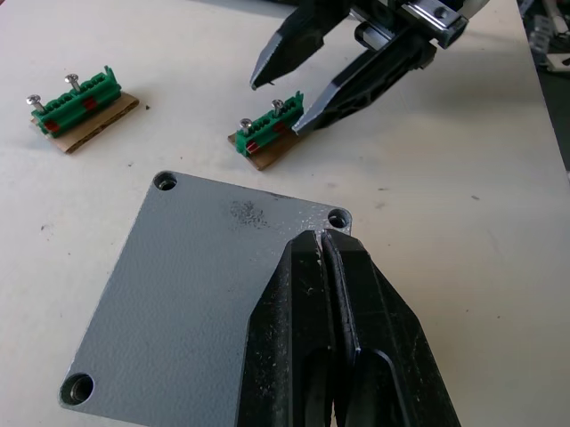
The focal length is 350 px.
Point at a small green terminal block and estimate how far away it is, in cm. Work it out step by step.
Location: (260, 132)
Edges: (236, 143), (302, 104)
Apparent size = √((302 - 236)² + (143 - 104)²) = 77 px
True size ≈ 4.5 cm
Distance from the camera = focal length · true size / apparent size = 350 · 4.5 / 77 = 20.5 cm
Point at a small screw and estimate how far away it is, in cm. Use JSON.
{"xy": [32, 100], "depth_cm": 17.2}
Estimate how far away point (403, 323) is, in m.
0.06
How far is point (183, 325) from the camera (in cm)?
9.7
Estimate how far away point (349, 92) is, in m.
0.17
